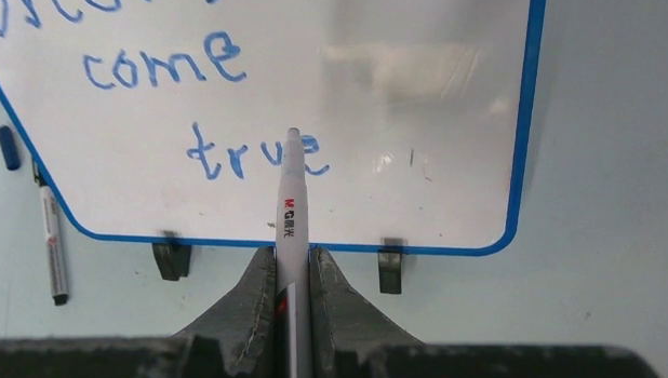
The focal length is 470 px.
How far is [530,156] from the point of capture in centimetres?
29.8

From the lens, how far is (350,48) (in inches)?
8.51

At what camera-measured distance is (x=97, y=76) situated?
0.249 metres

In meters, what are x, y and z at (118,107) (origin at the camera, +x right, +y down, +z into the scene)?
(-0.124, -0.047, 0.259)

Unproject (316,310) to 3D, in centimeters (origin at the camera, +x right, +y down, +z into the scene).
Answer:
(-0.4, 2.6, 10.0)

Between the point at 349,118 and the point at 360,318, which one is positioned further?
the point at 349,118

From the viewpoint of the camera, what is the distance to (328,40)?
0.708ft

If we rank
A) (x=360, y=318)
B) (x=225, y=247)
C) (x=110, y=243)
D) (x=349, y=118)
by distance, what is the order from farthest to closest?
1. (x=110, y=243)
2. (x=225, y=247)
3. (x=349, y=118)
4. (x=360, y=318)

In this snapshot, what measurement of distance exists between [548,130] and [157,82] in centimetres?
23.5

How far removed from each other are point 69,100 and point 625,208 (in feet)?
1.082

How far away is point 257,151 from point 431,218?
0.343ft

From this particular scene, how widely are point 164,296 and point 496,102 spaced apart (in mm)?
257

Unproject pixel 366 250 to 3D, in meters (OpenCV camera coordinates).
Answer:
(0.020, 0.038, 0.288)

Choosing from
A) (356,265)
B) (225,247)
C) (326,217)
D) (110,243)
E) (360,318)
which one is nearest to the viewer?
(360,318)

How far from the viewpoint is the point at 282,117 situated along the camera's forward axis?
0.244 m

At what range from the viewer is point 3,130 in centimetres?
39.9

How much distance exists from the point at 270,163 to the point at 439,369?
0.236 m

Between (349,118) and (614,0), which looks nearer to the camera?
(349,118)

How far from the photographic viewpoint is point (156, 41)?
0.231 m

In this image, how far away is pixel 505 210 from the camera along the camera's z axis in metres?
0.252

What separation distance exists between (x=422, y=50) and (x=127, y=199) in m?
0.212

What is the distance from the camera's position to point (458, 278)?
0.290 metres

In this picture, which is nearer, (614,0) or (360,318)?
(360,318)
